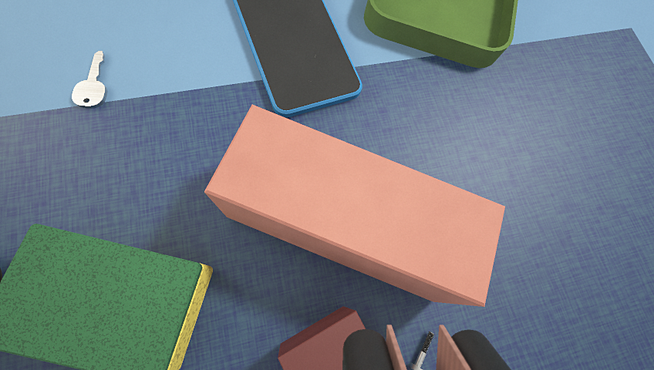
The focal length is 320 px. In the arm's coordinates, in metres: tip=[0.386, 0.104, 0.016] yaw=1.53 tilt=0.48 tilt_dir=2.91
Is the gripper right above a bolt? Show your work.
Bolt: at (422, 353)
Going straight down, the gripper lands at: (351, 324)
Gap right in the picture ≈ 0.049 m
Gap up in the picture ≈ -0.021 m
Picture right, in the arm's axes = (cos(yaw), sin(yaw)) = (cos(1.53), sin(1.53)) = (0.041, 0.999)
Picture up, in the arm's axes = (-sin(yaw), cos(yaw)) = (-0.999, 0.041)
Move = gap right × picture right + gap up × picture up = 0.049 × (0.041, 0.999) + (-0.021) × (-0.999, 0.041) = (0.023, 0.048) m
Target = tip + move = (0.386, 0.104) + (0.023, 0.048) = (0.409, 0.152) m
Distance to move = √(0.023² + 0.048²) = 0.053 m
Lined up (within 0.02 m)? 0.053 ≥ 0.02, so no
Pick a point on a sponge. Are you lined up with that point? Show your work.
Sponge: at (99, 303)
Going straight down, the gripper lands at: (351, 324)
Gap right in the picture ≈ -0.127 m
Gap up in the picture ≈ 0.010 m
Picture right, in the arm's axes = (cos(yaw), sin(yaw)) = (cos(1.53), sin(1.53)) = (0.041, 0.999)
Picture up, in the arm's axes = (-sin(yaw), cos(yaw)) = (-0.999, 0.041)
Move = gap right × picture right + gap up × picture up = -0.127 × (0.041, 0.999) + 0.010 × (-0.999, 0.041) = (-0.015, -0.126) m
Target = tip + move = (0.386, 0.104) + (-0.015, -0.126) = (0.371, -0.022) m
Distance to move = √((-0.015)² + (-0.126)²) = 0.127 m
Lined up (within 0.02 m)? 0.127 ≥ 0.02, so no
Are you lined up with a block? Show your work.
Block: at (320, 342)
Going straight down, the gripper lands at: (351, 324)
Gap right in the picture ≈ -0.016 m
Gap up in the picture ≈ -0.009 m
Picture right, in the arm's axes = (cos(yaw), sin(yaw)) = (cos(1.53), sin(1.53)) = (0.041, 0.999)
Picture up, in the arm's axes = (-sin(yaw), cos(yaw)) = (-0.999, 0.041)
Move = gap right × picture right + gap up × picture up = -0.016 × (0.041, 0.999) + (-0.009) × (-0.999, 0.041) = (0.008, -0.016) m
Target = tip + move = (0.386, 0.104) + (0.008, -0.016) = (0.394, 0.088) m
Distance to move = √(0.008² + (-0.016)²) = 0.018 m
Lined up (within 0.02 m)? 0.018 < 0.02, so yes
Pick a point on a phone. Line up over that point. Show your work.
Phone: at (298, 54)
Going straight down, the gripper lands at: (351, 324)
Gap right in the picture ≈ -0.031 m
Gap up in the picture ≈ 0.188 m
Picture right, in the arm's axes = (cos(yaw), sin(yaw)) = (cos(1.53), sin(1.53)) = (0.041, 0.999)
Picture up, in the arm's axes = (-sin(yaw), cos(yaw)) = (-0.999, 0.041)
Move = gap right × picture right + gap up × picture up = -0.031 × (0.041, 0.999) + 0.188 × (-0.999, 0.041) = (-0.189, -0.023) m
Target = tip + move = (0.386, 0.104) + (-0.189, -0.023) = (0.197, 0.081) m
Distance to move = √((-0.189)² + (-0.023)²) = 0.190 m
Lined up to begin with (within 0.02 m)? 0.190 ≥ 0.02, so no
